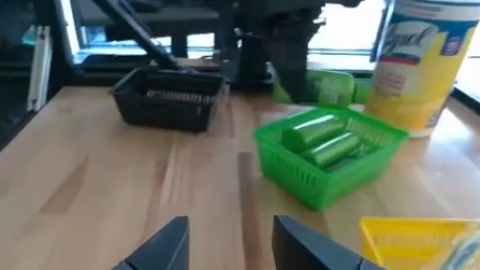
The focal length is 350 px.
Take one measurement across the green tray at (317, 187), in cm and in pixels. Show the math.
True size ≈ 16.6 cm
Edges: (265, 175), (405, 131)
Size in pixels = √((405 - 265)² + (175 - 131)²) = 147 px
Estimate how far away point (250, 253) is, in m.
0.321
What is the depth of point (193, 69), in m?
0.627
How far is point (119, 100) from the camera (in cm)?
49.9
